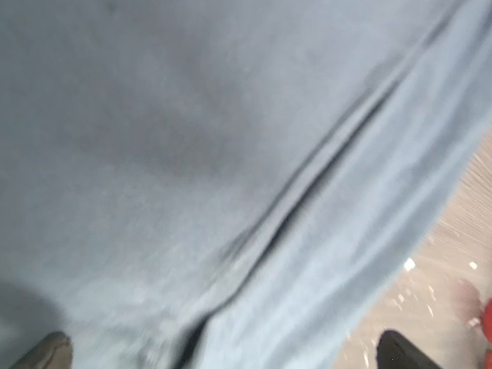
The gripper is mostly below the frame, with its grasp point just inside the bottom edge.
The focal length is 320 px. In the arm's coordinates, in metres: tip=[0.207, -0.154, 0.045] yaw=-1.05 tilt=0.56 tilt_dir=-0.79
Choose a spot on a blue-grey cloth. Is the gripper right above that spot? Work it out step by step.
Blue-grey cloth: at (128, 124)
Going straight down, the gripper lands at: (164, 280)
Offset right in the picture: about -0.010 m
Offset up in the picture: about 0.060 m
Picture right, in the arm's axes = (cos(yaw), sin(yaw)) = (cos(-1.05), sin(-1.05)) = (0.498, -0.867)
Picture up, in the arm's axes = (-sin(yaw), cos(yaw)) = (0.867, 0.498)
Move = offset right * picture right + offset up * picture up = -0.010 * (0.498, -0.867) + 0.060 * (0.867, 0.498) = (0.047, 0.039) m
Target = tip + move = (0.207, -0.154) + (0.047, 0.039) = (0.254, -0.115) m
Distance to move = sqrt(0.047^2 + 0.039^2) = 0.061 m
Lined up (within 0.02 m)? 0.061 >= 0.02, so no
